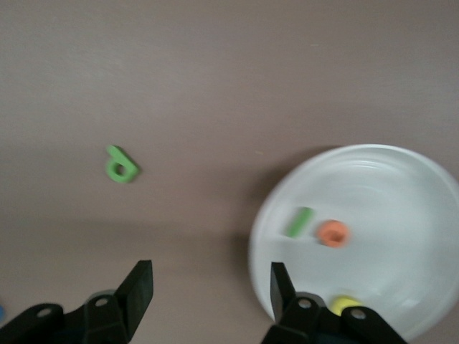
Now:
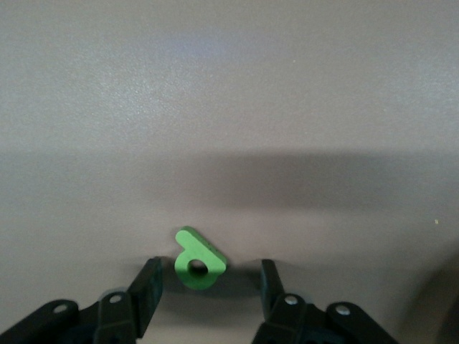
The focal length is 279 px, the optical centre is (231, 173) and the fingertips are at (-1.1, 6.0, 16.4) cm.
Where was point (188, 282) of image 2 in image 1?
[112, 175]
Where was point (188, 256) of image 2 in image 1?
[114, 161]
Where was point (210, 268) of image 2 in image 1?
[127, 169]
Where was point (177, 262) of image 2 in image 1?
[107, 164]
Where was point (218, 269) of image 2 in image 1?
[131, 170]
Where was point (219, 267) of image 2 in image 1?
[132, 169]
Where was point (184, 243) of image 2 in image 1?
[113, 153]
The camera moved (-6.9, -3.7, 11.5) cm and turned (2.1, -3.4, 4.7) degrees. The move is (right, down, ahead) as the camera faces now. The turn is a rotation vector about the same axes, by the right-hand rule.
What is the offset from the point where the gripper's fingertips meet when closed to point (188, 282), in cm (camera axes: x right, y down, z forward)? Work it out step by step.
Same point in image 1: (112, 175)
Lens distortion: small
Without the rotation = (112, 175) rotated by (-2.1, 3.4, -4.7) degrees = (132, 194)
Shift in y = 194 − 282 = -88 px
Pixels from centre = 194 − 173 = 21 px
Depth = (focal length × move down − pixels from centre × move ahead) ÷ shift = (279 × (-3.7) − 21 × 11.5) ÷ (-88) = (-1032.3 − 241.5) ÷ (-88) = -1273.8 ÷ (-88) = 14.5 cm
Right of the camera = (x − centre x) × depth ÷ focal length = (188 − 231) × 14.5 ÷ 279 = -2.2 cm
Down from the camera = (y − centre y) × depth ÷ focal length = (282 − 173) × 14.5 ÷ 279 = 5.7 cm
From the fingertips = (right, down, depth) − fingertips = (-2.2, 5.7, 14.5) − (-1.1, 6.0, 16.4) = (-1.1, -0.3, -1.9) cm
Between the fingers? yes
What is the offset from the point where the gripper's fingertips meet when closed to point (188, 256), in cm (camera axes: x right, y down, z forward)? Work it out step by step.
Same point in image 1: (114, 161)
Lens distortion: small
Without the rotation = (114, 161) rotated by (-2.1, 3.4, -4.7) degrees = (133, 180)
Shift in y = 180 − 256 = -76 px
Pixels from centre = 180 − 173 = 7 px
Depth = (focal length × move down − pixels from centre × move ahead) ÷ shift = (279 × (-3.7) − 7 × 11.5) ÷ (-76) = (-1032.3 − 80.5) ÷ (-76) = -1112.8 ÷ (-76) = 14.6 cm
Right of the camera = (x − centre x) × depth ÷ focal length = (188 − 231) × 14.6 ÷ 279 = -2.3 cm
Down from the camera = (y − centre y) × depth ÷ focal length = (256 − 173) × 14.6 ÷ 279 = 4.3 cm
From the fingertips = (right, down, depth) − fingertips = (-2.3, 4.3, 14.6) − (-1.1, 6.0, 16.4) = (-1.2, -1.7, -1.8) cm
Between the fingers? no
